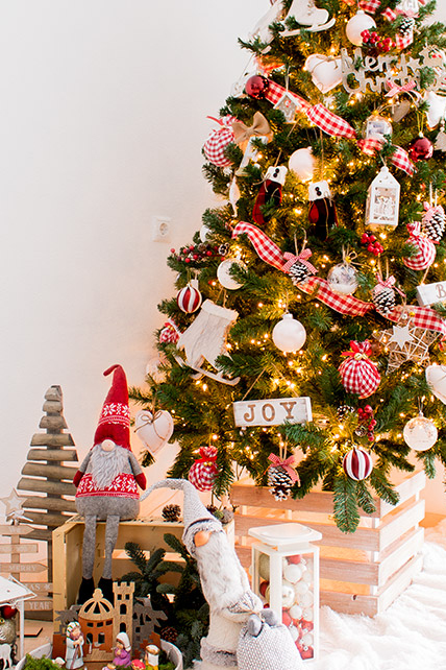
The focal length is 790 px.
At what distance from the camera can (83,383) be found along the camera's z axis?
93.7 inches

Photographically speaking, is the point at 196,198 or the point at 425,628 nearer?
the point at 425,628

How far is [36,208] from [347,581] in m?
1.29

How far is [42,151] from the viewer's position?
7.32ft

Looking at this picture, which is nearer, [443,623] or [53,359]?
[443,623]

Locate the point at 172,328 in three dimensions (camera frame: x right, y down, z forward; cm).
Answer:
(-14, -2, 214)

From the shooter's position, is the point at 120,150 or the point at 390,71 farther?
the point at 120,150

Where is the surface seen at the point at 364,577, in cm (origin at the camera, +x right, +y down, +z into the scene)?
(34, 59, 192)

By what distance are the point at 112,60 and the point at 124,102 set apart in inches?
5.1

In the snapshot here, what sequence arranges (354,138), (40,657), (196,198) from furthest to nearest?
1. (196,198)
2. (354,138)
3. (40,657)

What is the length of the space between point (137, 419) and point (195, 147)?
40.1 inches

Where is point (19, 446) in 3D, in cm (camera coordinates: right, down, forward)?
(-56, 30, 221)

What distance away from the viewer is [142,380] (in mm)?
2569

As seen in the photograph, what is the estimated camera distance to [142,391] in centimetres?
250

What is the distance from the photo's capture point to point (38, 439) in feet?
6.50

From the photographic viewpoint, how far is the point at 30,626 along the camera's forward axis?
6.27ft

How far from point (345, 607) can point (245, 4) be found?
2.11m

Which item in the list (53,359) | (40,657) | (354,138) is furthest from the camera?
(53,359)

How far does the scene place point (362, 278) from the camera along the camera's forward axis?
186 cm

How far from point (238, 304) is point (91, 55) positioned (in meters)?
0.90

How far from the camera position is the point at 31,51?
2.20 meters

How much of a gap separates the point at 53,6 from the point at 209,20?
67 cm

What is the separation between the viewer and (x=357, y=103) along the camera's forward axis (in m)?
1.99
